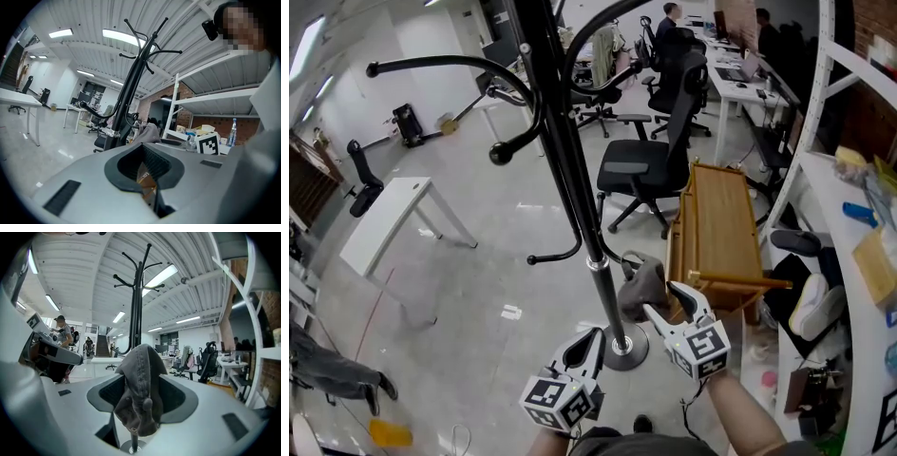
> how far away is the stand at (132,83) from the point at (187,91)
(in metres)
Around 1.68 m, point to point.
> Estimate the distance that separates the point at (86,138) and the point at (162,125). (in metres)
~2.10 m
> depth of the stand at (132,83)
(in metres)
That's 0.26 m.
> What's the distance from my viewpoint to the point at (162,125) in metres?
I'd estimate 1.41 m.
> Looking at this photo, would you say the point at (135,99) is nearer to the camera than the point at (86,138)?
No
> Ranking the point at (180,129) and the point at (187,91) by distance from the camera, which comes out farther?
Probably the point at (187,91).
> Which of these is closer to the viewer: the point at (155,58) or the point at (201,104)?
The point at (201,104) is nearer the lens.
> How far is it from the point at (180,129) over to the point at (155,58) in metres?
Looks like 2.02 m.
